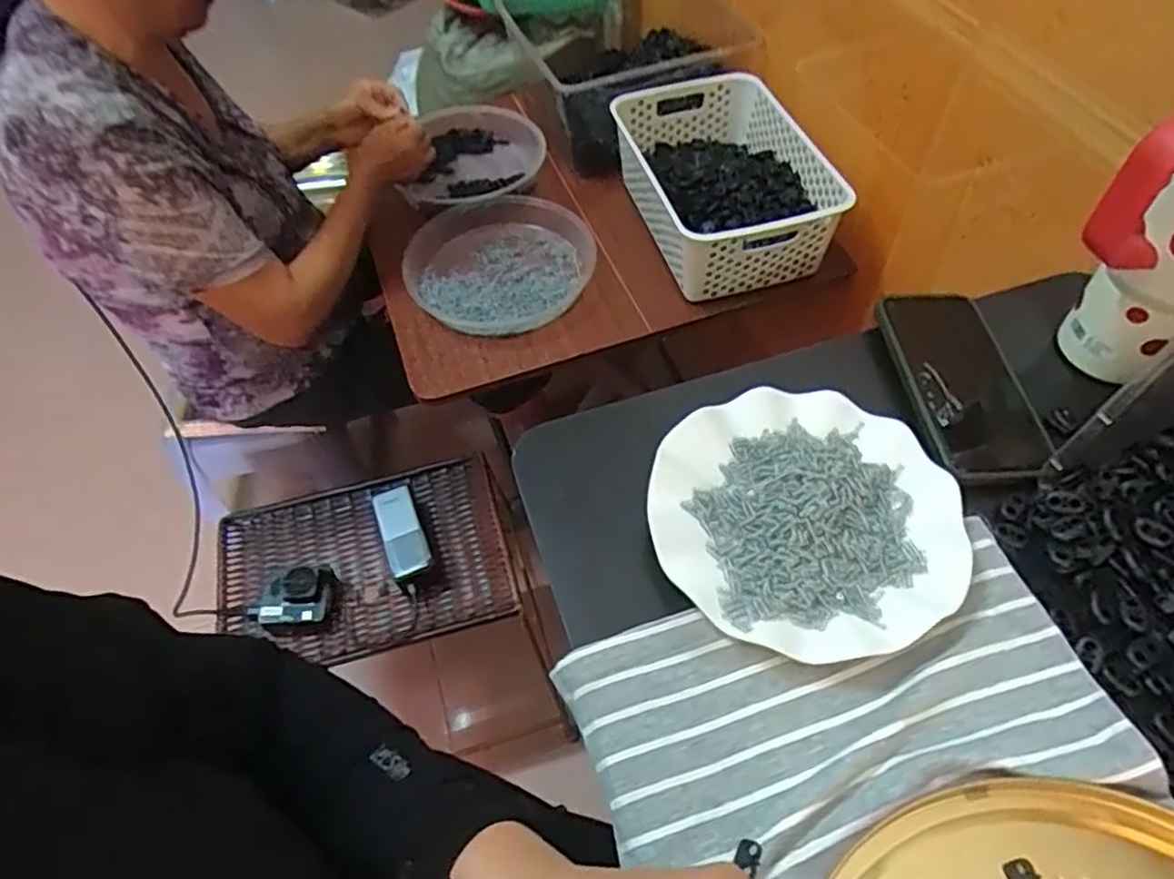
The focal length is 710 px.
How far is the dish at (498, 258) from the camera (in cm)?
90.3
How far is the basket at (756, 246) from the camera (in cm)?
90.0
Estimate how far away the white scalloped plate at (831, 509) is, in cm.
43.9
